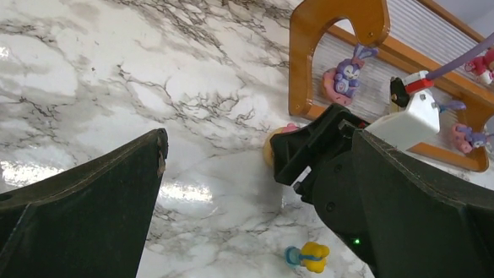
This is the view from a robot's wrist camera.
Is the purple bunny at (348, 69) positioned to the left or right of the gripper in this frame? Right
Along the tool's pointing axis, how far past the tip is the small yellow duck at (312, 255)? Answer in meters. 0.015 meters
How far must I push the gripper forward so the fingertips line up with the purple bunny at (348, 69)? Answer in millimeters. 259 millimeters
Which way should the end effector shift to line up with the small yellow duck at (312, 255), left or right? Right
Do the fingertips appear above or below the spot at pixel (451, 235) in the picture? Above
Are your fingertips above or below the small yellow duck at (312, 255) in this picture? Above
